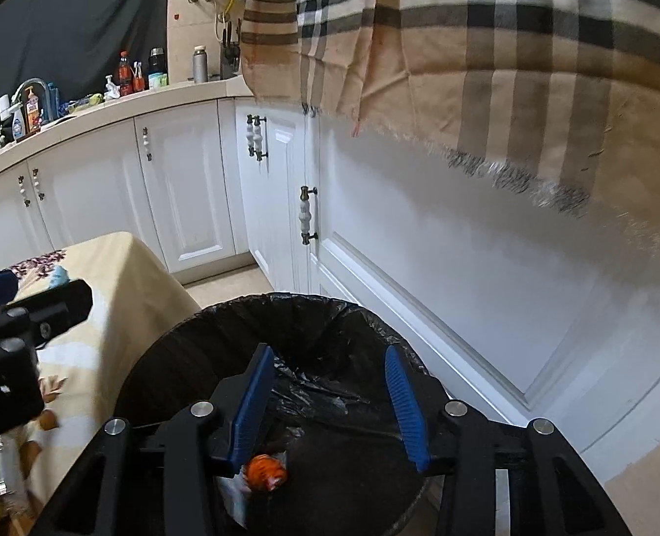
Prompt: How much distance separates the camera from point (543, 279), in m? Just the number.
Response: 0.210

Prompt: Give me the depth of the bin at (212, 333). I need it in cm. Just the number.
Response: 30.0

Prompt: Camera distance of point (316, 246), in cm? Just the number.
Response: 60.6

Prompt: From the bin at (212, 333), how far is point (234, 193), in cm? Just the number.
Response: 89.4

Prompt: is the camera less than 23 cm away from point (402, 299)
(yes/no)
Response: No

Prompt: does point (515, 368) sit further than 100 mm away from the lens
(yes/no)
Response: Yes

